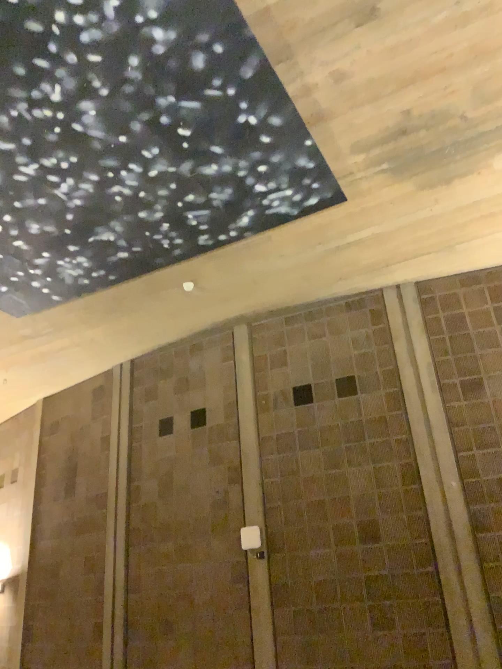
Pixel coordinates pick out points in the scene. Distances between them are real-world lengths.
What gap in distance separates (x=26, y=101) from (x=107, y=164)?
0.72m

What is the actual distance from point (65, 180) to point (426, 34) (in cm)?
274

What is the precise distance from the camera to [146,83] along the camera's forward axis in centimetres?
358

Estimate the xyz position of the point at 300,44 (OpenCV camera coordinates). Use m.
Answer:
(0.32, -1.76, 3.49)

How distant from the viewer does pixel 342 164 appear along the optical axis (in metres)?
4.49

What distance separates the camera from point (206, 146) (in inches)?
162

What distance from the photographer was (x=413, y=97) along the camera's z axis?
12.8 feet

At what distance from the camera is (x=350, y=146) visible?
430 cm

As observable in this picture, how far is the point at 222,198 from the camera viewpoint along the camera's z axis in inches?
187

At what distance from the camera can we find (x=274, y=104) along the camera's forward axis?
12.6 feet

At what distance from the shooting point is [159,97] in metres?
3.68

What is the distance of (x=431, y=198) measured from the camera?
4926 mm

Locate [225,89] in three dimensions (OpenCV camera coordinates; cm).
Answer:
(-16, -156, 366)

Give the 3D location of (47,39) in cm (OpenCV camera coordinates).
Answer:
(-118, -168, 326)
